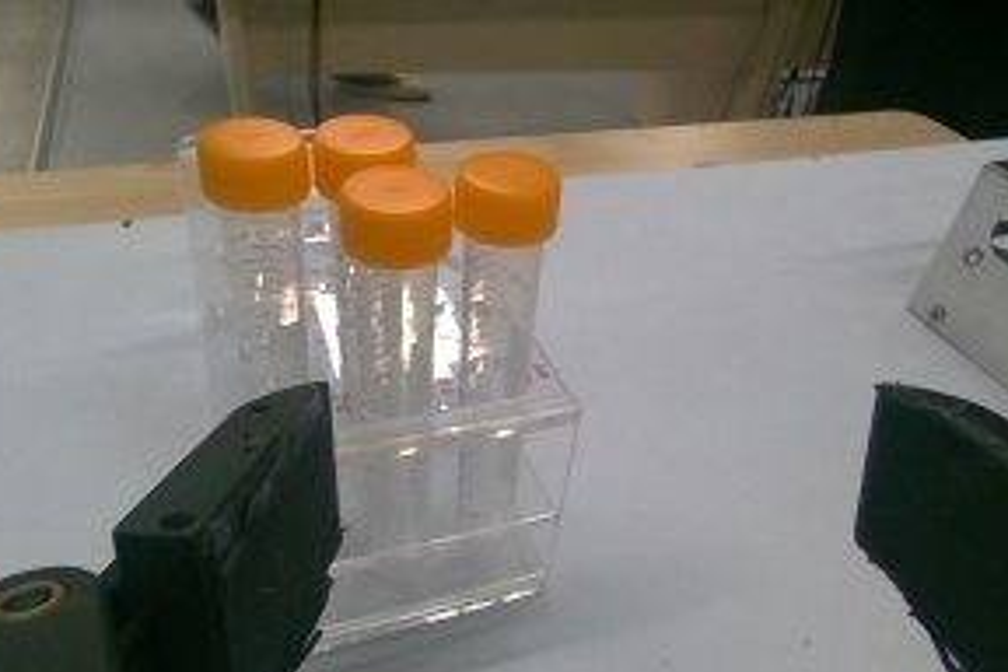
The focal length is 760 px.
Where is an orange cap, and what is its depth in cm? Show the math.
Position in the image: (250, 148)
Endpoints: (201, 164), (306, 164)
Apparent span = 306 − 201 = 105 px
Physical span ≈ 1.9 cm
Distance = focal length × physical span / apparent span = 760 × 1.9 / 105 = 13.8 cm
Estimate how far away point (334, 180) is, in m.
0.15
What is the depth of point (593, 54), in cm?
156.9
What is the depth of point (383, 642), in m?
0.20
